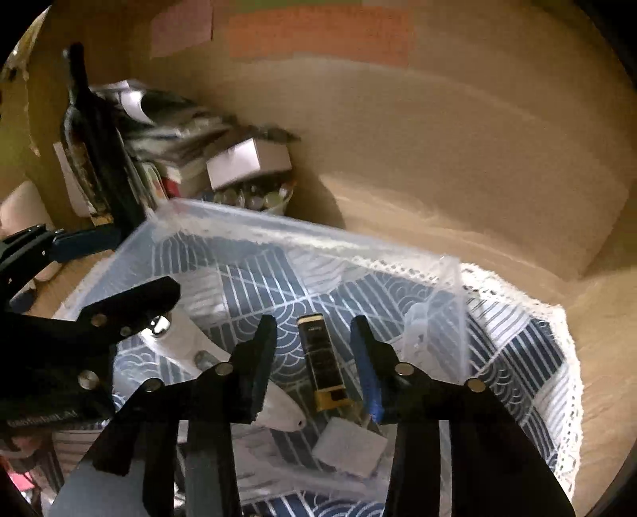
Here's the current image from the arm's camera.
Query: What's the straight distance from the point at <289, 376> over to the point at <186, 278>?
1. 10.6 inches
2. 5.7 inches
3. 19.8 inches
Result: 2.
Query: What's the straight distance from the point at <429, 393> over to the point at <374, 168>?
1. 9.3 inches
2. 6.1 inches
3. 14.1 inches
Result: 1.
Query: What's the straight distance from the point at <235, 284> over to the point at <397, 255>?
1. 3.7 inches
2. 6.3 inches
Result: 2.
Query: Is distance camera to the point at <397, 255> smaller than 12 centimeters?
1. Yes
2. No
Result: 2.
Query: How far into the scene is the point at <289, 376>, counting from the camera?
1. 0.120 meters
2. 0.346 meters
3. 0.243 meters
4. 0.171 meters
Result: 4.
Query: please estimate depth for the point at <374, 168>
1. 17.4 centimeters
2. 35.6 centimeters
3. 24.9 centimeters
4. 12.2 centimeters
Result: 3.
